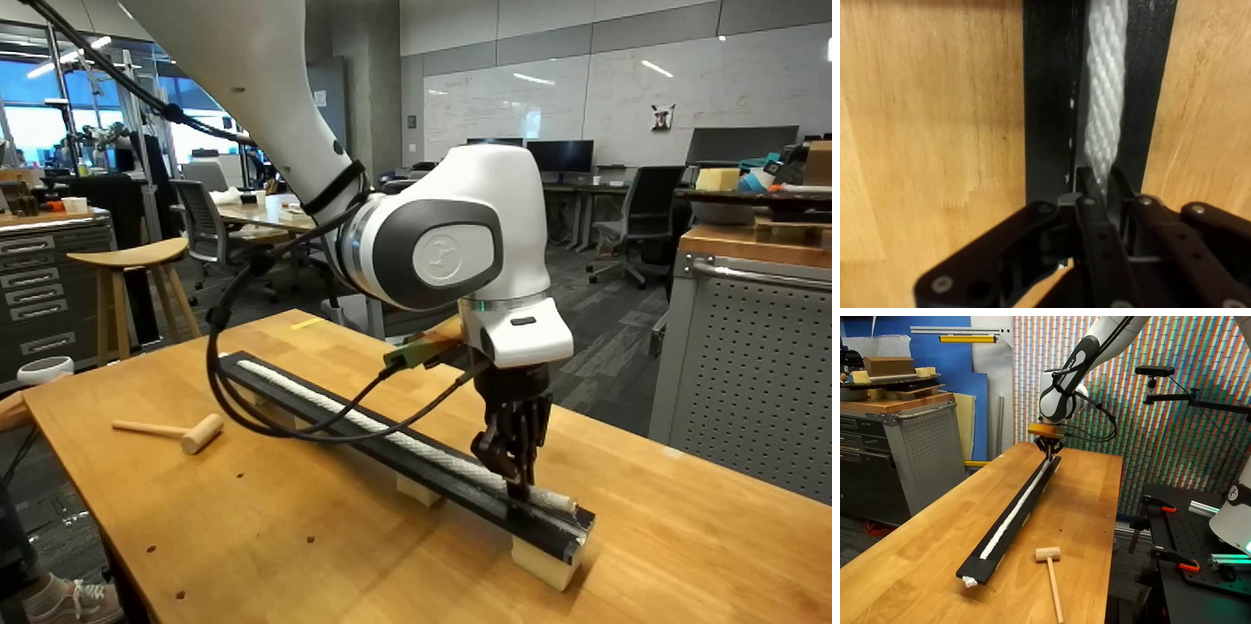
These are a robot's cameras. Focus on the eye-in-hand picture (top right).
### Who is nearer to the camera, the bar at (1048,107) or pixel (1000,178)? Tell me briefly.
The closer one is the bar at (1048,107).

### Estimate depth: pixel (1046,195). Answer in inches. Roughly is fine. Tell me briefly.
Estimated at 7 in.

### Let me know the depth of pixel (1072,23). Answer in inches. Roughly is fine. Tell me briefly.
Pixel (1072,23) sits about 6 in away.

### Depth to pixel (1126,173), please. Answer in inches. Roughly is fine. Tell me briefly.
7 in, roughly.

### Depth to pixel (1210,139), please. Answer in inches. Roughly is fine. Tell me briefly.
Roughly 9 in.

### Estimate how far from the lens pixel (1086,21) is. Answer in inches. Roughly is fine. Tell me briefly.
Maybe 6 in.

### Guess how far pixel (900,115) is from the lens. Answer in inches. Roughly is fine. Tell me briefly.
It's roughly 8 in from the lens.

